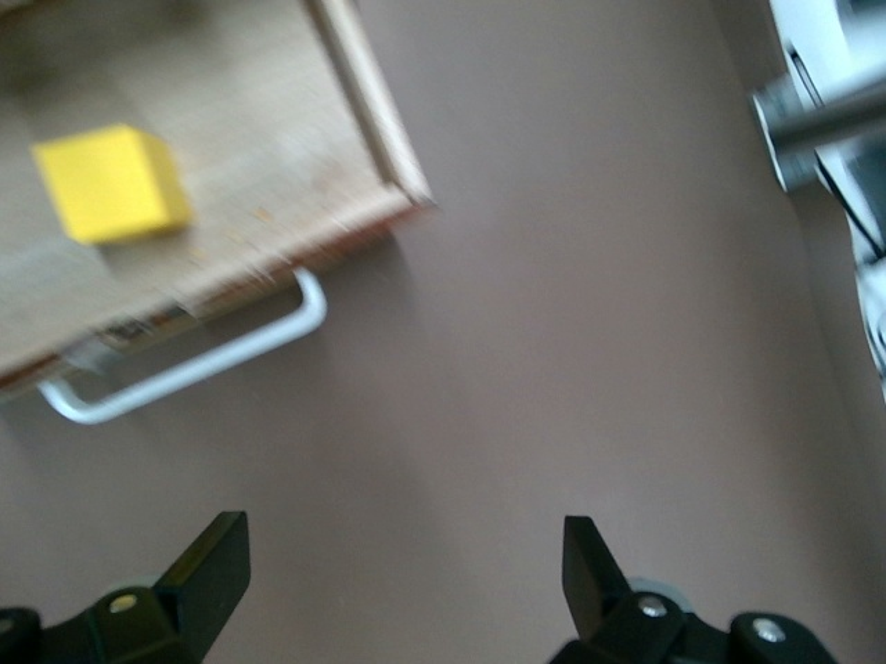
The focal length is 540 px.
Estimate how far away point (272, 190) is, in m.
0.33
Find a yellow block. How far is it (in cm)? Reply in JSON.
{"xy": [108, 179], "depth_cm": 27.1}
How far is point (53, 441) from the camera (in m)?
0.45
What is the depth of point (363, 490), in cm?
48.9
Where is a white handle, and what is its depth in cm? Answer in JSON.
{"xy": [306, 318], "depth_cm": 31.8}
